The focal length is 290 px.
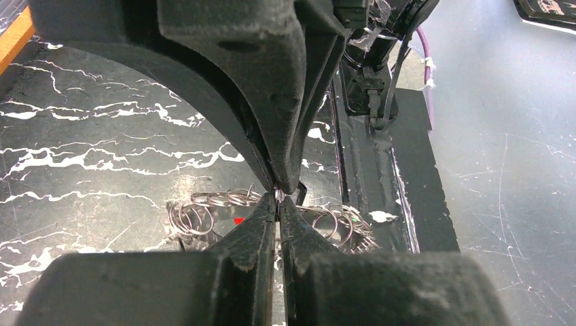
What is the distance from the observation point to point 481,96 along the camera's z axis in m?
0.43

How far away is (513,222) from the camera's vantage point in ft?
1.13

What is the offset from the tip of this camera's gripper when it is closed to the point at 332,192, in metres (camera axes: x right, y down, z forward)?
(0.057, 0.011, 0.173)

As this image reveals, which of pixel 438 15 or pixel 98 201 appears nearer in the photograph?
pixel 98 201

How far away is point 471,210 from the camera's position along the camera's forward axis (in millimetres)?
340

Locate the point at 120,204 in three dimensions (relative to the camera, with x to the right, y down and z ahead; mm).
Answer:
(-156, 37, 282)

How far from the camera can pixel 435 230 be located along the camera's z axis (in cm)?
32.1

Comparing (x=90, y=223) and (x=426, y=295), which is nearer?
(x=426, y=295)

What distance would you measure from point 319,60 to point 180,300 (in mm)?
101

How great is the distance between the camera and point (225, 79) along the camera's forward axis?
0.265 ft

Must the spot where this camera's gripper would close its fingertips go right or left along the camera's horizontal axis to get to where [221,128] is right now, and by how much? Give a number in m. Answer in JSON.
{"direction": "left", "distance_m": 0.020}

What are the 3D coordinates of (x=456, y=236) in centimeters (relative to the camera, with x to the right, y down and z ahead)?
(19.2, 7.8, 32.3)

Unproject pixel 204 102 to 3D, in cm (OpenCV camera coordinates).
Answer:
(-2.4, -1.9, 9.0)

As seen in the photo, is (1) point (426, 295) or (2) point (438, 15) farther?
(2) point (438, 15)

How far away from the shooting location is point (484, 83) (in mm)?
440

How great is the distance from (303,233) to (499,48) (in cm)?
57.0

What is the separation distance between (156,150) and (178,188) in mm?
50

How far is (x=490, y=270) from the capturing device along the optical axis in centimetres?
31.2

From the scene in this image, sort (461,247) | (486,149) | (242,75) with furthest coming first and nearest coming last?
(486,149) → (461,247) → (242,75)

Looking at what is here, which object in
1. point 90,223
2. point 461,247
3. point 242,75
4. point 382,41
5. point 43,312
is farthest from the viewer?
point 382,41

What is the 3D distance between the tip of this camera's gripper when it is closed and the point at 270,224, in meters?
0.05

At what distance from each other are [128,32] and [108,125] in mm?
308

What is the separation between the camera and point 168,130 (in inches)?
12.70

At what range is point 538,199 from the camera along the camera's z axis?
0.36m

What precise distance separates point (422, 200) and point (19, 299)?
0.39 meters

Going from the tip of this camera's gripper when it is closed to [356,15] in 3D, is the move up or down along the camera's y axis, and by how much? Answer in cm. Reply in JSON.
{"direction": "up", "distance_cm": 6.6}

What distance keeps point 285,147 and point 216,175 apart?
21.5 centimetres
